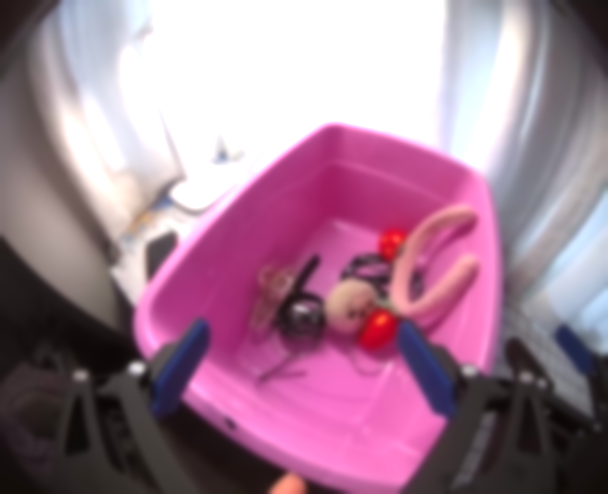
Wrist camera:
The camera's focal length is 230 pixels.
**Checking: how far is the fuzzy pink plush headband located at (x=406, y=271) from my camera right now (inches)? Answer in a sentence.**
Relative to the camera, the fuzzy pink plush headband located at (x=406, y=271) sits at a depth of 12.6 inches.

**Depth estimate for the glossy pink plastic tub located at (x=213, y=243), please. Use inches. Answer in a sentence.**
From where the picture was taken, the glossy pink plastic tub located at (x=213, y=243) is about 7.5 inches away.

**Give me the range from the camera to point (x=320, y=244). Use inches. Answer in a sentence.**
Point (x=320, y=244) appears at a camera distance of 15.5 inches.

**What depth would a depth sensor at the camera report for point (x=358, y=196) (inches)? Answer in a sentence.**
Relative to the camera, point (x=358, y=196) sits at a depth of 14.4 inches.

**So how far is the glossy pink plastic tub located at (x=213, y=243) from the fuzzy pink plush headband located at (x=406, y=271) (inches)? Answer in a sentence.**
The estimated distance from the fuzzy pink plush headband located at (x=406, y=271) to the glossy pink plastic tub located at (x=213, y=243) is 10.4 inches.

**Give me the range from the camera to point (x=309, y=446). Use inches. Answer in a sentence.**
The distance from the camera to point (x=309, y=446) is 4.2 inches.

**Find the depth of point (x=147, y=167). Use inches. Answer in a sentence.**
Measured from the camera, point (x=147, y=167) is 16.2 inches away.

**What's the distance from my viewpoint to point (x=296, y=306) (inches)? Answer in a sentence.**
From the viewpoint of this photo, point (x=296, y=306) is 12.3 inches away.

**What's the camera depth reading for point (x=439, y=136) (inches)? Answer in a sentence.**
The image puts point (x=439, y=136) at a depth of 9.7 inches.

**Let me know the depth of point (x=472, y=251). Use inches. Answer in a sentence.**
Along the camera's viewing axis, point (x=472, y=251) is 8.1 inches out.

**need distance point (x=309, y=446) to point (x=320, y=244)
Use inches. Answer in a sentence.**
A straight line from point (x=309, y=446) to point (x=320, y=244) would be 12.5 inches long.

